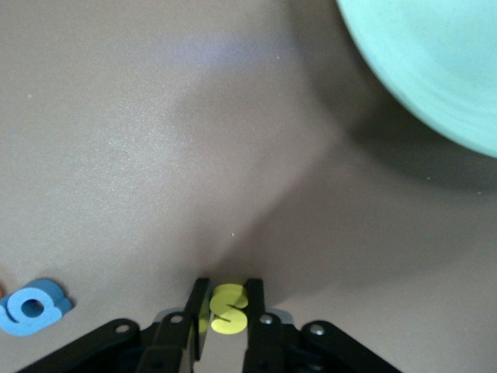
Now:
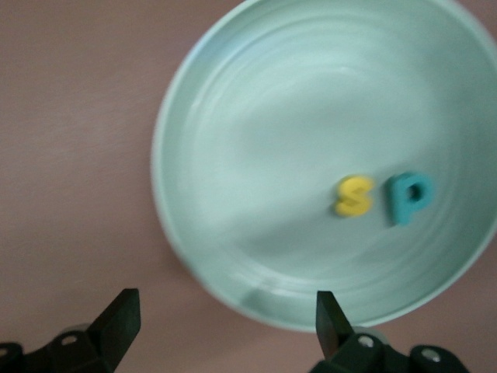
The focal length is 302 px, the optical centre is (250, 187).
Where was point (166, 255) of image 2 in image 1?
[346, 146]
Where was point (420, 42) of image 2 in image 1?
out of view
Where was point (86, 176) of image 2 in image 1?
[205, 70]
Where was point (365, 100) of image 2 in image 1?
out of view
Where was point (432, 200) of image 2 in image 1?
out of view
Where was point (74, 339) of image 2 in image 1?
on the gripper
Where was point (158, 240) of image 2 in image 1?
[329, 128]
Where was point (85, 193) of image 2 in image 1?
[209, 96]
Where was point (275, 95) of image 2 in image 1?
out of view
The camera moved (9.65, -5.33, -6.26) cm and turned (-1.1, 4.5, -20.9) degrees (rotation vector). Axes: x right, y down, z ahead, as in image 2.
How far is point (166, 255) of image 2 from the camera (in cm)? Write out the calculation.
Match in image 1: (346, 146)
Lens distortion: small
Without the rotation = (346, 146) rotated by (1.1, -4.5, 20.9) degrees = (330, 173)
Parallax in x = 330 - 166 = 164 px
Pixels from centre = 330 - 250 = 80 px
Depth = (focal length * move right - pixels from centre * move ahead) / parallax = (302 * 9.65 - 80 * (-6.26)) / 164 = (2914.3 - (-500.8)) / 164 = 3415.1 / 164 = 20.8 cm
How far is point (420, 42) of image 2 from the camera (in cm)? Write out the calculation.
Match in image 1: out of view, so can't triangulate
Depth by eye ~ 16.0 cm
